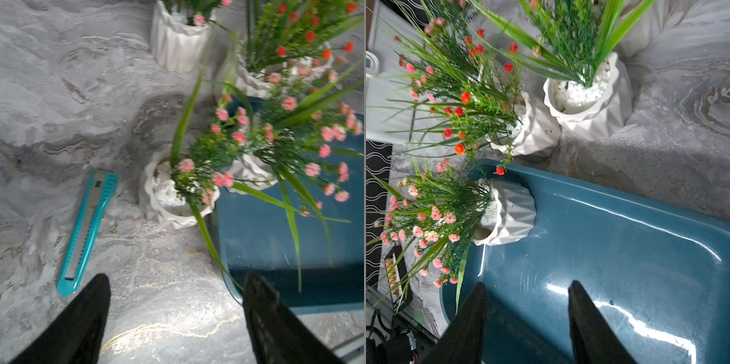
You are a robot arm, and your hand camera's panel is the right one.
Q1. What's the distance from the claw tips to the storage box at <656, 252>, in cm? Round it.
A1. 20 centimetres

